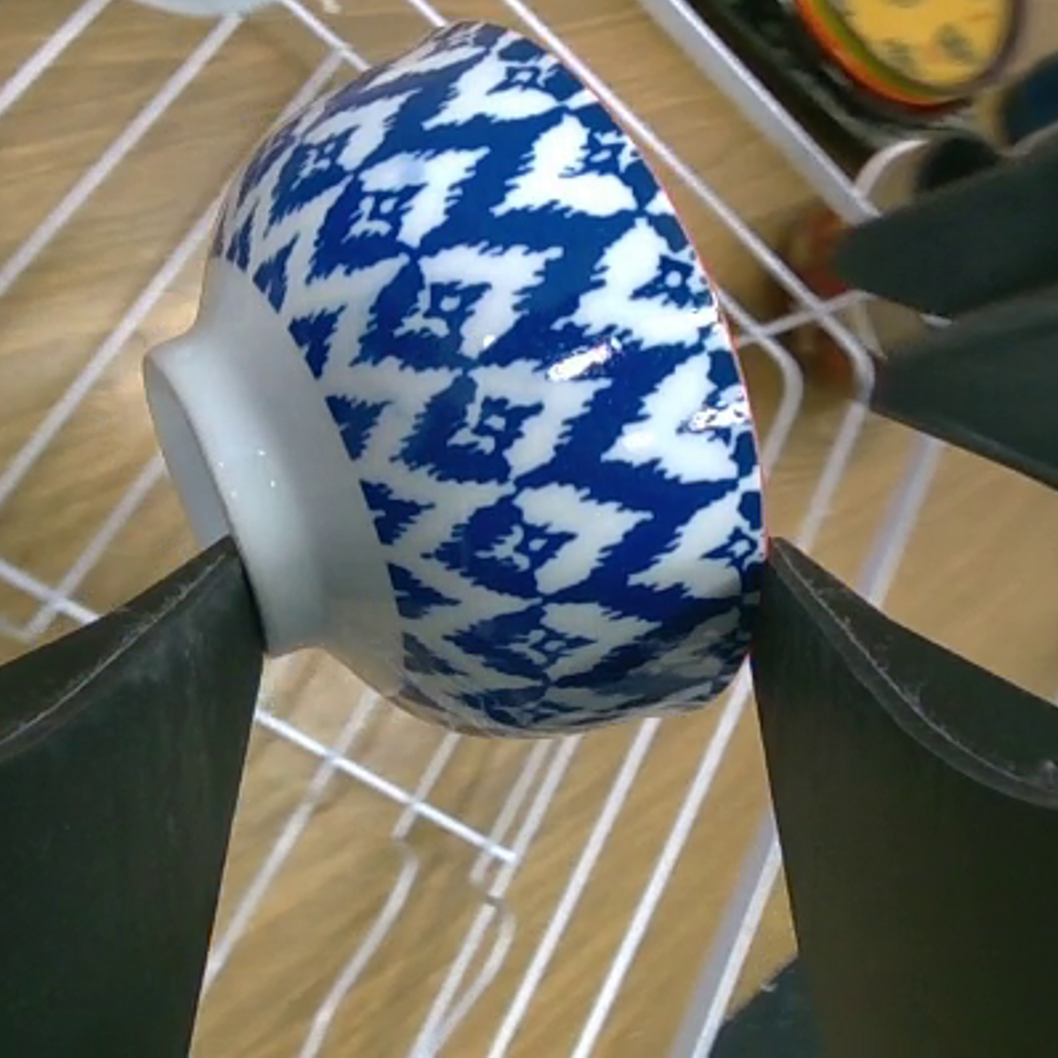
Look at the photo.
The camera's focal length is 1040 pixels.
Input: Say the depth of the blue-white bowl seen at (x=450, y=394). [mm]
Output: 118 mm
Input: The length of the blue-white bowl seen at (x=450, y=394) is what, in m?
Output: 0.093 m
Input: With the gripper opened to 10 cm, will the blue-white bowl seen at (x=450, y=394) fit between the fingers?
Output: Yep
